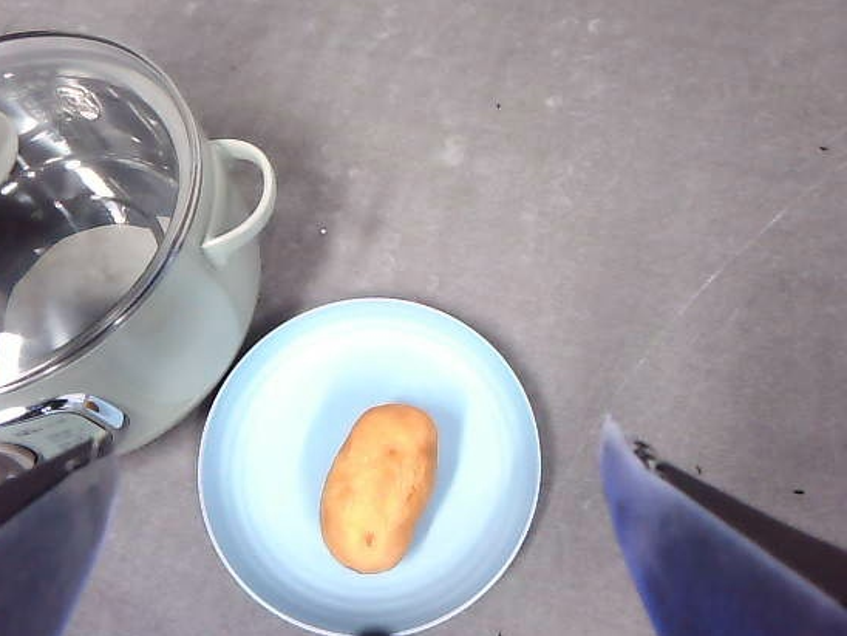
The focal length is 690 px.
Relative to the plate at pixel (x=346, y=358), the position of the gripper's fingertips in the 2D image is lower.
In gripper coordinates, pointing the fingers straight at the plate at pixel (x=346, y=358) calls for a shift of 11 millimeters left and 116 millimeters down.
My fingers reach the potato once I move 9 millimeters right, 139 millimeters down and 198 millimeters forward.
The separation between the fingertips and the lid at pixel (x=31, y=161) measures 416 millimeters.
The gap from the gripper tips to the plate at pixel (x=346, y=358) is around 320 millimeters.
